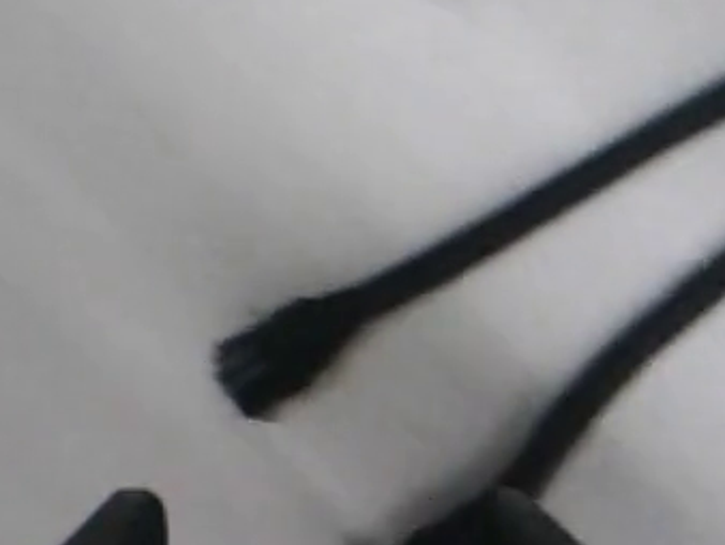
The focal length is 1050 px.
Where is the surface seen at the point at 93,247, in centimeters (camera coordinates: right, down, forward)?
(-4.9, -0.5, 18.9)

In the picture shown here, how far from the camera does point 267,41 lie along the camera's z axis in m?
0.184

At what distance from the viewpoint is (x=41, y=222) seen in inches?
7.46

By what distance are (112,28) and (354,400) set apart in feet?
0.256

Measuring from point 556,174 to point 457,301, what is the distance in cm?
2.7

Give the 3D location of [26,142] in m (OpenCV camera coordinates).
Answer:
(-0.061, -0.023, 0.189)

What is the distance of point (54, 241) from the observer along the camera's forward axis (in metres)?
0.189

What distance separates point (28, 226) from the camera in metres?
0.190

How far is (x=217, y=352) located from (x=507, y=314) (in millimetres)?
51

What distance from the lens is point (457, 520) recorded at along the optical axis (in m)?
0.184

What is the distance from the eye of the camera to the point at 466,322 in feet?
0.603

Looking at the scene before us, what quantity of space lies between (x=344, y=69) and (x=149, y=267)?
49 mm

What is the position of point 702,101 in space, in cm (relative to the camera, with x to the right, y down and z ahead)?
(5.4, -2.7, 17.7)

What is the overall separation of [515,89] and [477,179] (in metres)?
0.016

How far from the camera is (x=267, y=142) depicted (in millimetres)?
185

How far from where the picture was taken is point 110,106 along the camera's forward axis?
18.7cm

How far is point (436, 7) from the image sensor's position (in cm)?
18.1

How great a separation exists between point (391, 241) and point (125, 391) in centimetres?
5.6
